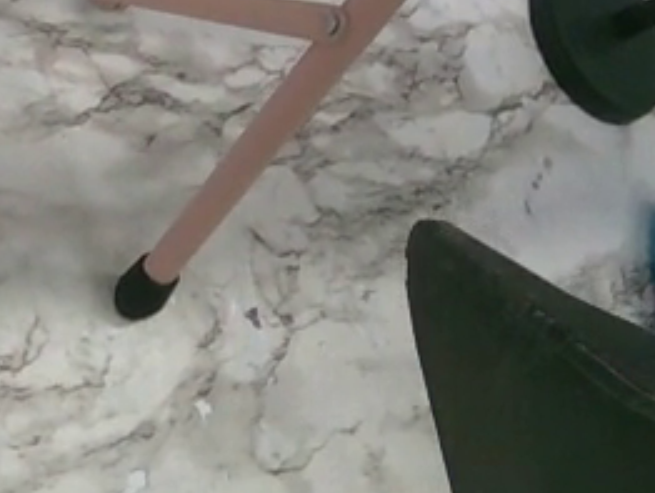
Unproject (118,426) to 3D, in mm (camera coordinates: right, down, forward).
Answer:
(-78, 67, 370)

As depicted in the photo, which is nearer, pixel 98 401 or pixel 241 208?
pixel 98 401

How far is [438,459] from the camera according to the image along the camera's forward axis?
1.531 ft

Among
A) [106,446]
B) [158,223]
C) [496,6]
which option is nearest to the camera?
[106,446]

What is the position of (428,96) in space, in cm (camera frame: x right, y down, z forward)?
(5.2, -7.9, 52.3)

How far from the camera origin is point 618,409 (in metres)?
0.090

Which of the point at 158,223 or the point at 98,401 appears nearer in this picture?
the point at 98,401

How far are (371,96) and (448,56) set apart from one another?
0.068m

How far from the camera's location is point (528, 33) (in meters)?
0.591

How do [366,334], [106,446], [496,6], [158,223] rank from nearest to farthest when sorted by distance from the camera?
1. [106,446]
2. [158,223]
3. [366,334]
4. [496,6]

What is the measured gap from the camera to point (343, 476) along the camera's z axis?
1.413 feet

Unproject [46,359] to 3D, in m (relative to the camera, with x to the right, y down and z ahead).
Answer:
(-0.103, 0.042, 0.356)

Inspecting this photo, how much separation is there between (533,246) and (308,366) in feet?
0.553

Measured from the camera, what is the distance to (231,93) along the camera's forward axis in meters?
0.439

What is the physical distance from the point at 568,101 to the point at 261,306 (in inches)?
10.44

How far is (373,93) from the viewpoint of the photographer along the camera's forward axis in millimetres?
497

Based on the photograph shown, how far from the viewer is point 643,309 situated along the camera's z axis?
23.23 inches

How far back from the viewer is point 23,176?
1.197 feet

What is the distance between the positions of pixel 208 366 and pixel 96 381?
0.167 feet

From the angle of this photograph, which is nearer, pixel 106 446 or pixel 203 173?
pixel 106 446

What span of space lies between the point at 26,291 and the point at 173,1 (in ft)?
0.396

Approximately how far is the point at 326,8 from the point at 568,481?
19.8 centimetres

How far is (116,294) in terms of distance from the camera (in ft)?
1.225
